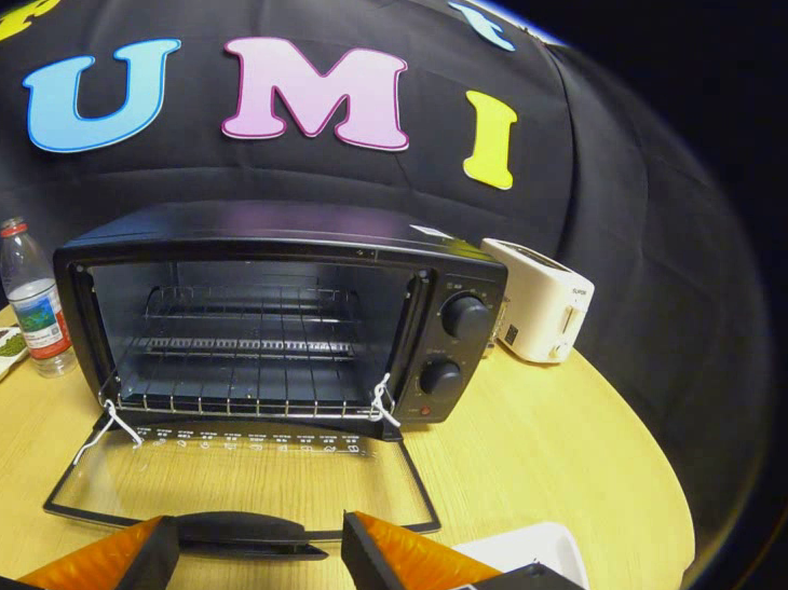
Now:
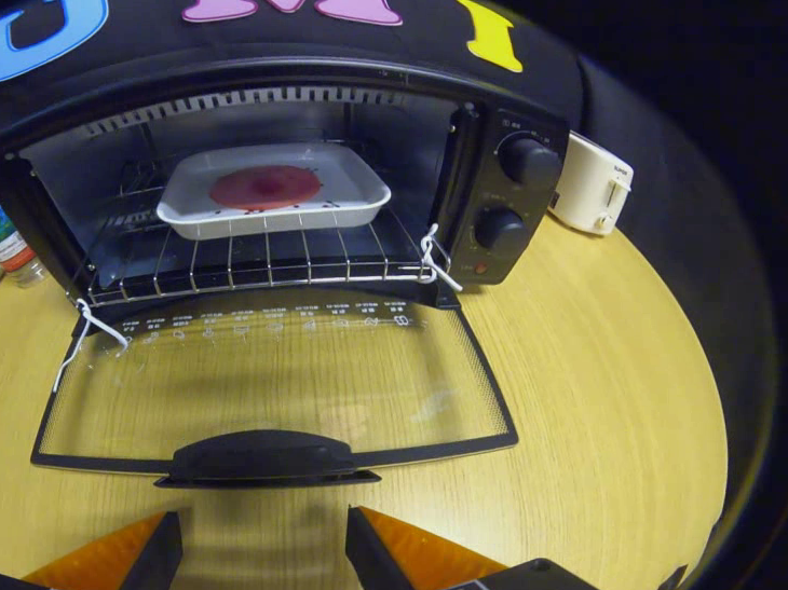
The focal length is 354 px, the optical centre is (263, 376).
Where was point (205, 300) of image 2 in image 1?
[206, 422]
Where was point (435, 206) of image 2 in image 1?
[391, 357]
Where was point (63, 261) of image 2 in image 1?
[97, 369]
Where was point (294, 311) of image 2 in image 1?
[272, 437]
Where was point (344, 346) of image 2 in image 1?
[308, 469]
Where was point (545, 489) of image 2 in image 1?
hidden
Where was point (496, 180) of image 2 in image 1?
[437, 337]
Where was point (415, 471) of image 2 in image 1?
hidden
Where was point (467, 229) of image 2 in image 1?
[413, 378]
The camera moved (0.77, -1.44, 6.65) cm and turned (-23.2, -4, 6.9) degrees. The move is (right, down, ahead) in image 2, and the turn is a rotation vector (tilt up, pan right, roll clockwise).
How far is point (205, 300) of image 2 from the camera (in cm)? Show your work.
Same point in image 1: (206, 422)
Lens distortion: too large to triangulate
Depth ≈ 26.2 cm
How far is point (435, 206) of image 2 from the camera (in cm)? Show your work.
Same point in image 1: (391, 357)
Lens distortion: too large to triangulate
Depth ≈ 17.6 cm
